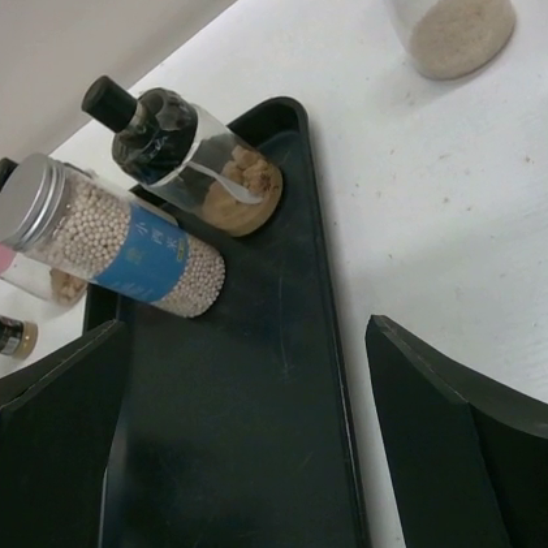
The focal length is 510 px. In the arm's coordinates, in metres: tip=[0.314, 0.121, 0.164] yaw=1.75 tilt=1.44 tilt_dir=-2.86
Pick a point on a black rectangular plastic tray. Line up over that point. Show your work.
Black rectangular plastic tray: at (233, 474)
Going straight down, the gripper lands at: (447, 420)
Error right in the picture ≈ -0.137 m
Error up in the picture ≈ -0.011 m
Picture right, in the arm's axes = (cos(yaw), sin(yaw)) = (cos(1.75), sin(1.75)) = (-0.178, 0.984)
Picture up, in the arm's axes = (-sin(yaw), cos(yaw)) = (-0.984, -0.178)
Move = error right * picture right + error up * picture up = -0.137 * (-0.178, 0.984) + (-0.011) * (-0.984, -0.178) = (0.035, -0.133) m
Goal = tip + move = (0.314, 0.121) + (0.035, -0.133) = (0.349, -0.012) m
Distance to move = sqrt(0.035^2 + (-0.133)^2) = 0.138 m
Lined up to begin with (within 0.02 m)? 0.138 >= 0.02, so no
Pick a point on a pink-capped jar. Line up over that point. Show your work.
Pink-capped jar: at (48, 284)
Going straight down, the gripper lands at: (447, 420)
Error right in the picture ≈ -0.339 m
Error up in the picture ≈ 0.174 m
Picture right, in the arm's axes = (cos(yaw), sin(yaw)) = (cos(1.75), sin(1.75)) = (-0.178, 0.984)
Picture up, in the arm's axes = (-sin(yaw), cos(yaw)) = (-0.984, -0.178)
Move = error right * picture right + error up * picture up = -0.339 * (-0.178, 0.984) + 0.174 * (-0.984, -0.178) = (-0.111, -0.365) m
Goal = tip + move = (0.314, 0.121) + (-0.111, -0.365) = (0.203, -0.244) m
Distance to move = sqrt((-0.111)^2 + (-0.365)^2) = 0.382 m
Lined up to begin with (within 0.02 m)? 0.382 >= 0.02, so no
